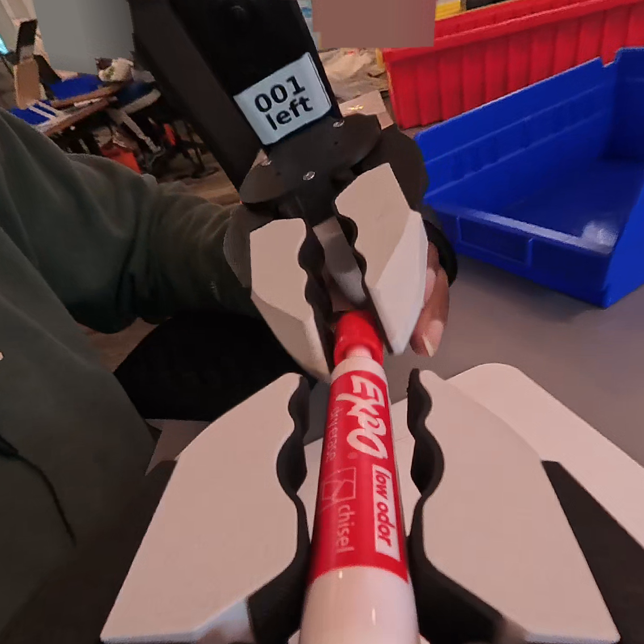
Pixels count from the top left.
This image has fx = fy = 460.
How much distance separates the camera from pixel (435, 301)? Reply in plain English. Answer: I'd estimate 20.7 centimeters.
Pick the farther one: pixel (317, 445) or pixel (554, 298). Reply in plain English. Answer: Pixel (554, 298) sits farther back.
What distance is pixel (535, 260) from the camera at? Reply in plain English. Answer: Looks like 35.0 centimeters.
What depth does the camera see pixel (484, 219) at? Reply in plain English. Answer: I'd say 38.0 centimeters.
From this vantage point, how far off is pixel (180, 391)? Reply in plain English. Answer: Depth: 34.3 centimeters.
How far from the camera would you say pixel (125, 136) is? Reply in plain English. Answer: I'd estimate 415.5 centimeters.
